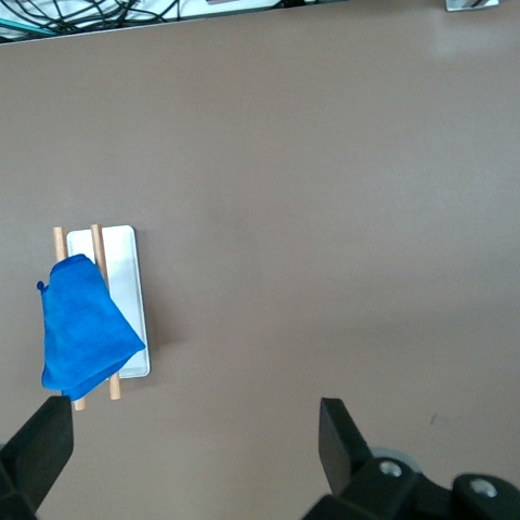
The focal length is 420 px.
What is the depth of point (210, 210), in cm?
67.2
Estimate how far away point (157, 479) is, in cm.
68.2
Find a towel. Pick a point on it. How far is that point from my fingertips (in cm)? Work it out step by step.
Where the fingertips would meet: at (195, 423), depth ≈ 16.4 cm
Towel: at (90, 341), depth ≈ 53.4 cm
Forward = object depth − fingertip depth = 53.4 − 16.4 = 37.0 cm
Right of the fingertips ≈ -15.8 cm
Down from the fingertips ≈ 3.6 cm
Distance = √(forward² + right² + down²) = √(37.0² + (-15.8)² + 3.6²) = 40.4 cm
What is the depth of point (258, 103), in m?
0.67
